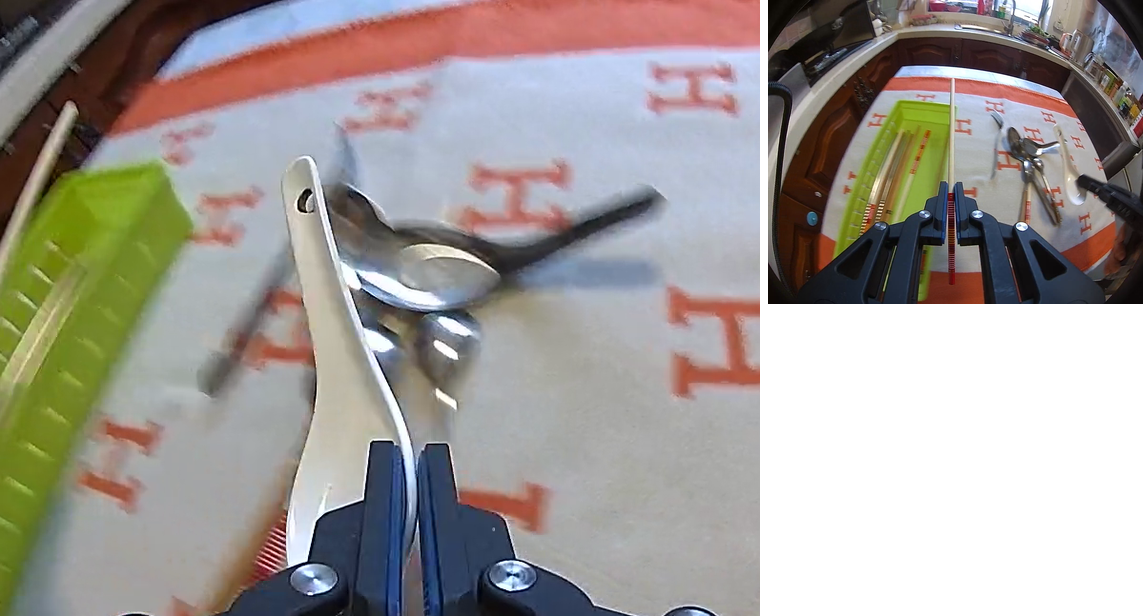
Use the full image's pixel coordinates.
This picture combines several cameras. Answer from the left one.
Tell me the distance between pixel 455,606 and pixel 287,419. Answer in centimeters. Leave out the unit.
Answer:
16.4
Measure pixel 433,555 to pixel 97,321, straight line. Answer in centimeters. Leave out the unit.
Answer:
24.9
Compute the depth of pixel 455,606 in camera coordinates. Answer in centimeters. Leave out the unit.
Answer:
7.6
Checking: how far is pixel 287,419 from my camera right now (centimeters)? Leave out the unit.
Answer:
23.2
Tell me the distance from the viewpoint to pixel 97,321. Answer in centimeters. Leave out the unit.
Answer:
27.9
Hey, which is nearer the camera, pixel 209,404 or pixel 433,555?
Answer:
pixel 433,555
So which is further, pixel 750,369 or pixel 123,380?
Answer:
pixel 123,380
